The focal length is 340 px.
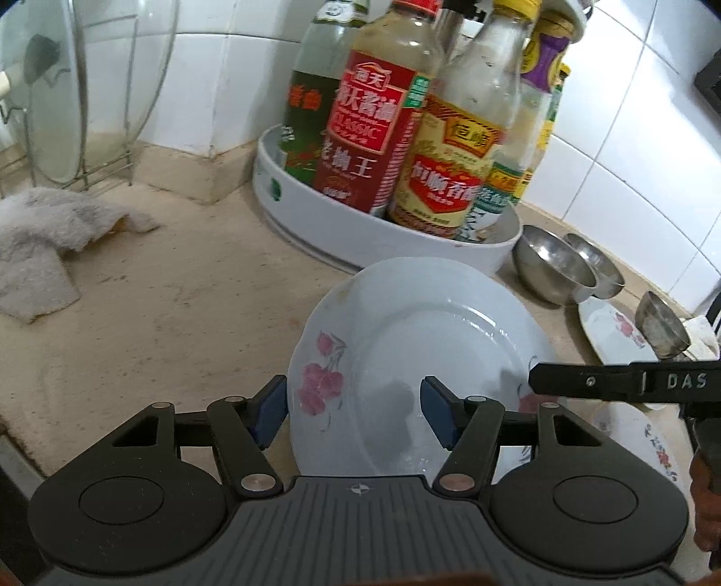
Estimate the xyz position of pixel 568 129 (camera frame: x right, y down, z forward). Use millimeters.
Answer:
(317, -266, 387)

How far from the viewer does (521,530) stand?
0.140 ft

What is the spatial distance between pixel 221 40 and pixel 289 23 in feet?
0.314

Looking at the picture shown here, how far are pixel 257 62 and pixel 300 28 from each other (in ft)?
0.255

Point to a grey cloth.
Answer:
(49, 243)

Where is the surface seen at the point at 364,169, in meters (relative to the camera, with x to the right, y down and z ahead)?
(0.004, -0.093, 0.217)

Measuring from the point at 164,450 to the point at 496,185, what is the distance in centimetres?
28.5

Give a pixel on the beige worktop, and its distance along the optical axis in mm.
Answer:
(180, 307), 198 mm

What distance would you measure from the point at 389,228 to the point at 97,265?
22.4cm

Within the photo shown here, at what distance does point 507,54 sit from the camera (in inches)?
6.44

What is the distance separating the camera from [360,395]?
0.154 meters

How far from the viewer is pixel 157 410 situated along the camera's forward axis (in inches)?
3.26

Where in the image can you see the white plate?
(432, 355)

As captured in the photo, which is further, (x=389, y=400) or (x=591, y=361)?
(x=591, y=361)

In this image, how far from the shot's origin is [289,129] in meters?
0.247

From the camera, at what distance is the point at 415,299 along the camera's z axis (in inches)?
7.30

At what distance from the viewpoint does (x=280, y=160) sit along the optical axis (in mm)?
271

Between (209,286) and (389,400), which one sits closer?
(389,400)

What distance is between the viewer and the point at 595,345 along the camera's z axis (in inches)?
11.53

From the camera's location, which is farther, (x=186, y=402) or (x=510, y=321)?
(x=510, y=321)
